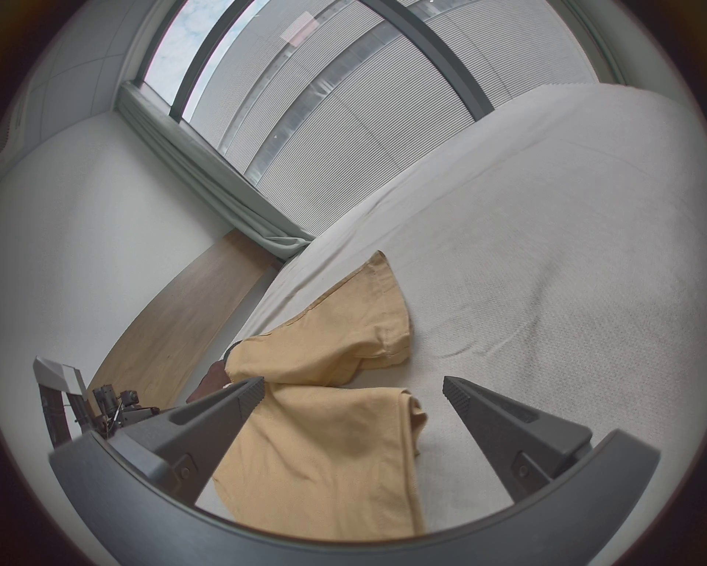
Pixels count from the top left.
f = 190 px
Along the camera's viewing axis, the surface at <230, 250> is 45 in out.
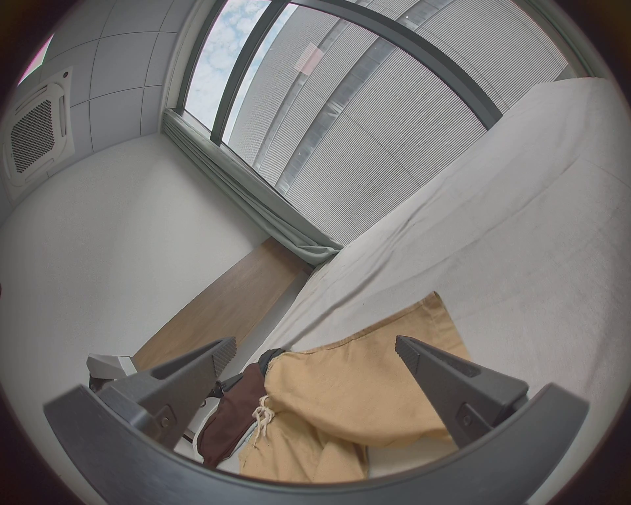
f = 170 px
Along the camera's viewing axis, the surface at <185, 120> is 48 in out.
